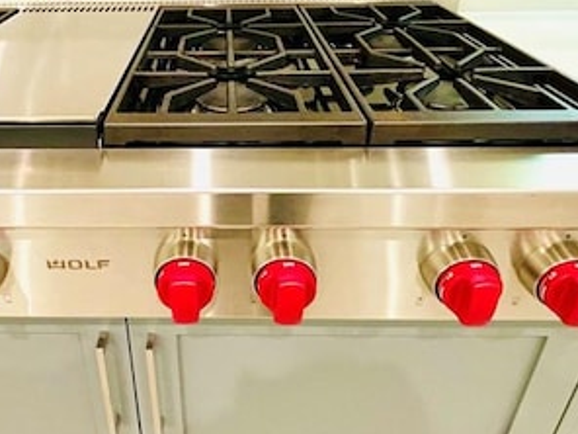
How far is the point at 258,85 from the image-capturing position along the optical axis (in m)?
0.62

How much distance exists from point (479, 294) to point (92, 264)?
13.5 inches

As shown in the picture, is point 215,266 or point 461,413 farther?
point 461,413

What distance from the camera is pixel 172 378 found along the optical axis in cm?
71

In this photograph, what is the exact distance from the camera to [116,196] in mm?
441

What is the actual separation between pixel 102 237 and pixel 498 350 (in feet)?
1.72

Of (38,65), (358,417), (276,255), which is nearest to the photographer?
(276,255)

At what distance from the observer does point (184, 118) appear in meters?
0.51

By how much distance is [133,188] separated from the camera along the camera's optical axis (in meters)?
0.45

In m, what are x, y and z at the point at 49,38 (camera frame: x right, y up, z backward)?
(-0.38, 0.28, -0.74)

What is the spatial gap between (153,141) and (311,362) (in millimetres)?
373

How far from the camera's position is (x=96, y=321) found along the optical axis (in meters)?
0.63

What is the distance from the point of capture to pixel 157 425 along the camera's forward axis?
2.44 ft

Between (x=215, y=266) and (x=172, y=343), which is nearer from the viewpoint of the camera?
(x=215, y=266)

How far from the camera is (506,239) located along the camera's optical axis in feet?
1.72

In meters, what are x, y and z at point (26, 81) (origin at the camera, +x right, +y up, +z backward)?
(-0.32, 0.17, -0.58)

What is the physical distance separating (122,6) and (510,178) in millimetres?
808

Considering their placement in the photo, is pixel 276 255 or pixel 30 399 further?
pixel 30 399

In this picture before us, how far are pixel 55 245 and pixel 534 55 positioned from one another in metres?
0.73

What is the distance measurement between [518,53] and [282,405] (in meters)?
0.59

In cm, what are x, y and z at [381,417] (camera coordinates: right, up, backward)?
(12, -27, -80)

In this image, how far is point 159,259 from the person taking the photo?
0.47m

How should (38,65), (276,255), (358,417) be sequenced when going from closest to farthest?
(276,255) → (38,65) → (358,417)
